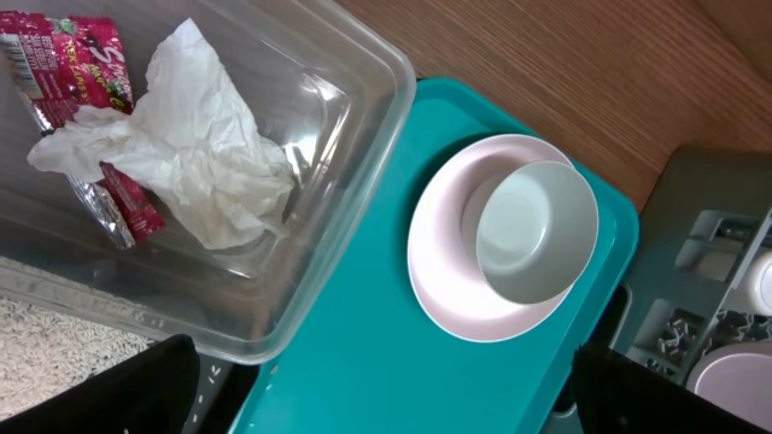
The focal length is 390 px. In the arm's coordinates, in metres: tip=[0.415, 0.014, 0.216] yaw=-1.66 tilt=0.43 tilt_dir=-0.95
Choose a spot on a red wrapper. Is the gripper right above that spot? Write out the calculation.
Red wrapper: at (68, 54)
Spot straight below the gripper: (290, 211)
Offset right in the picture: about -0.123 m
Offset up in the picture: about 0.100 m
Picture right, in the arm's axes = (cos(yaw), sin(yaw)) = (cos(-1.66), sin(-1.66)) = (-0.089, -0.996)
Picture up, in the arm's axes = (-sin(yaw), cos(yaw)) = (0.996, -0.089)
Move = offset right * picture right + offset up * picture up = -0.123 * (-0.089, -0.996) + 0.100 * (0.996, -0.089) = (0.111, 0.114) m
New position = tip + move = (0.415, 0.014) + (0.111, 0.114) = (0.526, 0.128) m
Length of the move = sqrt(0.111^2 + 0.114^2) = 0.159 m
Lined up (within 0.02 m)? 0.159 >= 0.02, so no
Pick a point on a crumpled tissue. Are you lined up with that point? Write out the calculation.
Crumpled tissue: at (193, 144)
Spot straight below the gripper: (290, 211)
Offset right in the picture: about -0.061 m
Offset up in the picture: about 0.051 m
Picture right, in the arm's axes = (cos(yaw), sin(yaw)) = (cos(-1.66), sin(-1.66)) = (-0.089, -0.996)
Picture up, in the arm's axes = (-sin(yaw), cos(yaw)) = (0.996, -0.089)
Move = offset right * picture right + offset up * picture up = -0.061 * (-0.089, -0.996) + 0.051 * (0.996, -0.089) = (0.056, 0.056) m
New position = tip + move = (0.415, 0.014) + (0.056, 0.056) = (0.471, 0.070) m
Length of the move = sqrt(0.056^2 + 0.056^2) = 0.079 m
Lined up (within 0.02 m)? 0.079 >= 0.02, so no
